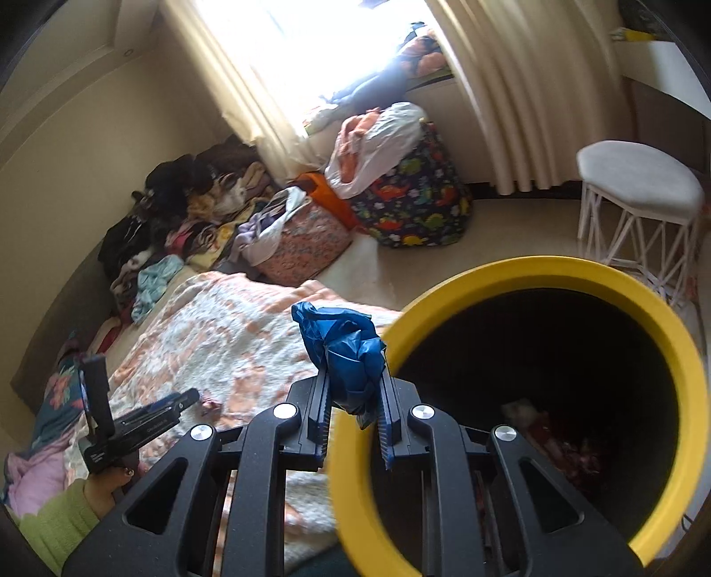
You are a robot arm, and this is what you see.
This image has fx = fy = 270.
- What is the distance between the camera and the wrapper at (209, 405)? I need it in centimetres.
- 29.2 centimetres
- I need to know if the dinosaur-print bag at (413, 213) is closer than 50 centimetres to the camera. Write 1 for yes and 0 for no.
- 0
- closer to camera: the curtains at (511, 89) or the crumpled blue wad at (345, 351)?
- The crumpled blue wad
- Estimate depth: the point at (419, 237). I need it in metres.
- 1.119 metres
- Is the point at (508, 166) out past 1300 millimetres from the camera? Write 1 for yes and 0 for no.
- 0
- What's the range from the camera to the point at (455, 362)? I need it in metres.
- 0.225 metres
